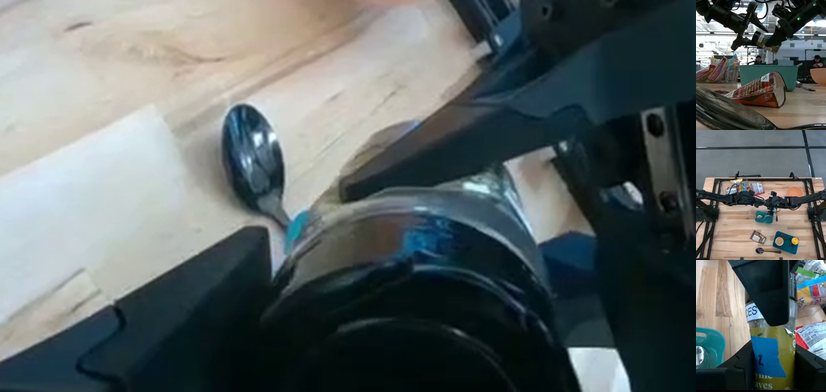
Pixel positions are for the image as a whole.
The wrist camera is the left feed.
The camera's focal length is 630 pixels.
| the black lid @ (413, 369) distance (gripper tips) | 36 millimeters |
